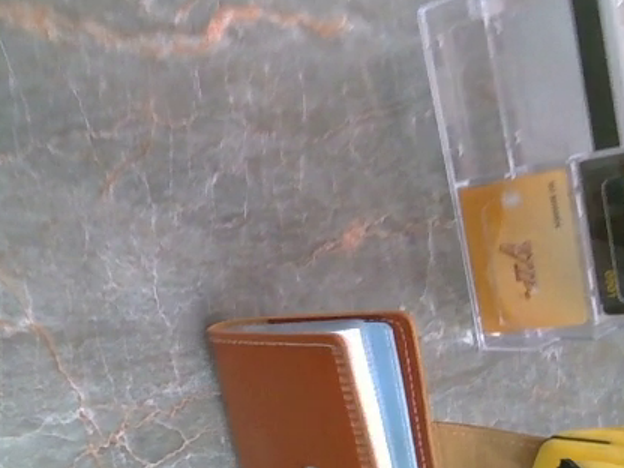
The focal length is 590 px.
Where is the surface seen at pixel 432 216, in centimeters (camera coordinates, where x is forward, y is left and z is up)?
(33.4, -6.6, 0.9)

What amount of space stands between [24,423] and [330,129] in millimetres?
183

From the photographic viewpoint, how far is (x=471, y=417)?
13.63 inches

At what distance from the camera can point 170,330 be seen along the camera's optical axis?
0.718 ft

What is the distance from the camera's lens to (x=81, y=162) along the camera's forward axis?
0.658ft

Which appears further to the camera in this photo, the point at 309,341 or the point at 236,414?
the point at 236,414

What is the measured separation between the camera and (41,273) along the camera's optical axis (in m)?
0.188

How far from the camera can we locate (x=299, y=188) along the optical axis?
26.9 cm

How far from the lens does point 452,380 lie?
1.103ft

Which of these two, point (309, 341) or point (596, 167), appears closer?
point (309, 341)

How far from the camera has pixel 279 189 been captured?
261 millimetres

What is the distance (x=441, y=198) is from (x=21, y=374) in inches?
9.45

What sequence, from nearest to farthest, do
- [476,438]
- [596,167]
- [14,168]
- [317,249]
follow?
[14,168]
[476,438]
[317,249]
[596,167]

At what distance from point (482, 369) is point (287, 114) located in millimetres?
196

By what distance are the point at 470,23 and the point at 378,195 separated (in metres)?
0.124

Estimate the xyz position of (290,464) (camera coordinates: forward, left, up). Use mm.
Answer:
(207, 8, -83)

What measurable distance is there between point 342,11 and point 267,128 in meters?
0.081

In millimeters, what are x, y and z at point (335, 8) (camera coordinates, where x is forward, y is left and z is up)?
(294, -11, 109)

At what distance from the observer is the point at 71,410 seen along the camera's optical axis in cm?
19.0

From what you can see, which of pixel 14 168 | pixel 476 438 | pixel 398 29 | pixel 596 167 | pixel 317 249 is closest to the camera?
pixel 14 168

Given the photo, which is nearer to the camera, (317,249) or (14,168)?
(14,168)

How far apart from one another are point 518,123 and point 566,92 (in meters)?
0.029

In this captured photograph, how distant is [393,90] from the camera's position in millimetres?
319
